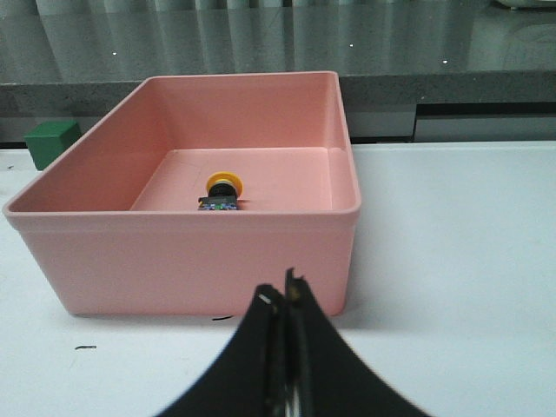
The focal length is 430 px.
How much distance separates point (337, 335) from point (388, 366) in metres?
0.229

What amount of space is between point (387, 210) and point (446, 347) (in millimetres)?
174

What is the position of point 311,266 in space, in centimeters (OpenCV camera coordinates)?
(2.5, 4.6, 29.2)

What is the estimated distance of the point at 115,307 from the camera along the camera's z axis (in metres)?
0.330

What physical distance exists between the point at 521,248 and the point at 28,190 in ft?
1.341

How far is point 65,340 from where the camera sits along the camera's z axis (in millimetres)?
321

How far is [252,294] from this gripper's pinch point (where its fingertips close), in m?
0.201

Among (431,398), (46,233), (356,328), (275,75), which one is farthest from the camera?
(275,75)

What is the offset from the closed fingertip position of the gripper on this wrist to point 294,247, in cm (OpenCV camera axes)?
(1.0, 0.0, 16.7)

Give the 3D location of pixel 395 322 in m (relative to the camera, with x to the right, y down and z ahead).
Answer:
(0.089, 0.092, 0.319)

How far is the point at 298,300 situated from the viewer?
0.327ft

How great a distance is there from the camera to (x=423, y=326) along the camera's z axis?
1.035 ft

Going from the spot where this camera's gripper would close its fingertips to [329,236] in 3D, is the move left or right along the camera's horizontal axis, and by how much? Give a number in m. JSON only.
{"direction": "right", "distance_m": 0.032}

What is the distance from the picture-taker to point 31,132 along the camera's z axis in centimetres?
55.0

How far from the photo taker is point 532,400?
10.33 inches

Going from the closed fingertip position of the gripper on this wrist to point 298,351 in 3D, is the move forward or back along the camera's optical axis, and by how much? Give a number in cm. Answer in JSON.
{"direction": "back", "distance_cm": 3.6}

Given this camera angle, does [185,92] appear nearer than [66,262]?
No

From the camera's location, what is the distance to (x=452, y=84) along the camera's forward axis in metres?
0.539

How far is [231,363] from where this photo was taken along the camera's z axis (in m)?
0.077

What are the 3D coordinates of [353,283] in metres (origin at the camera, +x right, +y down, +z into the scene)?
(0.065, 0.071, 0.356)

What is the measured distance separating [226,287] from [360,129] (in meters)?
0.360

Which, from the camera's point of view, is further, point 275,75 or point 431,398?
point 275,75

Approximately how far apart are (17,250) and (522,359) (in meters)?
0.440

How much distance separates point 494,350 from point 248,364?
0.913 ft

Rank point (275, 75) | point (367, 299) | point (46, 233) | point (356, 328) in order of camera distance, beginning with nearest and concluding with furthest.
point (46, 233) → point (356, 328) → point (367, 299) → point (275, 75)

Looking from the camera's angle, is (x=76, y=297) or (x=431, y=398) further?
(x=76, y=297)

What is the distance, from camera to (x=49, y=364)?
0.303 metres
